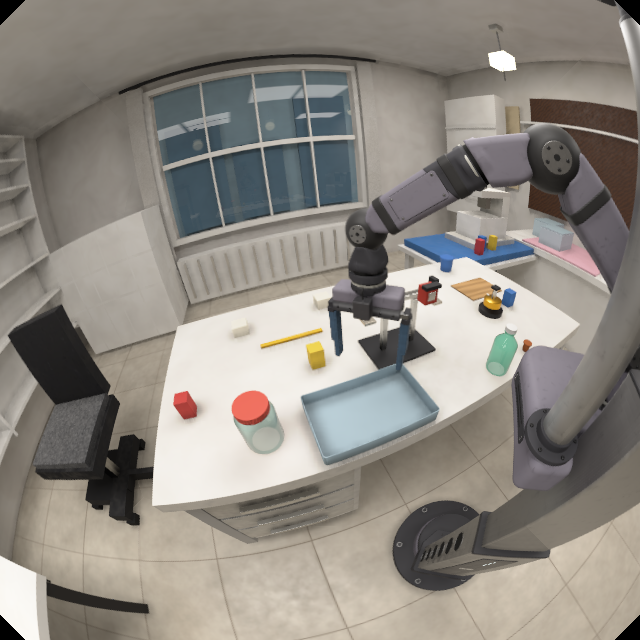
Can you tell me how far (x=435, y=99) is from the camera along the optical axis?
107.55 inches

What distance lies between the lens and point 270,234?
321.6 cm

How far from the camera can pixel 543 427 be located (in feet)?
0.728

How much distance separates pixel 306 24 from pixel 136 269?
116.32 inches

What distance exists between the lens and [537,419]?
0.805 ft

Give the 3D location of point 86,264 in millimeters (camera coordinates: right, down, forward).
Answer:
(-2337, -555, 1847)

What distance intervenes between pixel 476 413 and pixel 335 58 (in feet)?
12.771

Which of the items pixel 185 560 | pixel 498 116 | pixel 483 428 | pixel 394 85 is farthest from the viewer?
pixel 394 85

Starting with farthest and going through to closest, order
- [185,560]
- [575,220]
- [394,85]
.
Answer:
[394,85], [185,560], [575,220]

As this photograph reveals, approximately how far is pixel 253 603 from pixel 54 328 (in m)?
1.585

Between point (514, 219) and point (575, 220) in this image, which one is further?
point (514, 219)

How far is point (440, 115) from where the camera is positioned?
289.6cm

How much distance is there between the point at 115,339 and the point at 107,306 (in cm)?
42.0

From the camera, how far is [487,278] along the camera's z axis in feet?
4.400

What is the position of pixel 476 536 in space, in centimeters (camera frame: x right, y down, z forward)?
(35.1, 48.6, 36.9)

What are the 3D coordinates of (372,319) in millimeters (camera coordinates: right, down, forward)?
(162, -2, 798)

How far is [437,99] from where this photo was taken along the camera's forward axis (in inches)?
107.72

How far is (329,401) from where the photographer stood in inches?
30.31

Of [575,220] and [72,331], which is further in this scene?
[72,331]

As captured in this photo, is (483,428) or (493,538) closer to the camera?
(493,538)

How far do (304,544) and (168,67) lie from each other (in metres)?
4.207

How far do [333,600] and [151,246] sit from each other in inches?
114.42

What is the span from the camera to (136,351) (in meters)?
2.379
